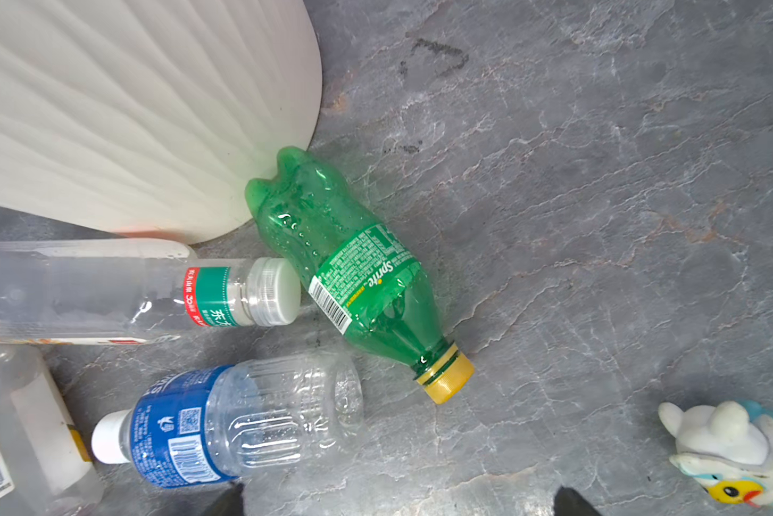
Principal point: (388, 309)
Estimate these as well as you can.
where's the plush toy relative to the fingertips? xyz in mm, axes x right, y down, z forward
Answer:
(161, 10, 73)
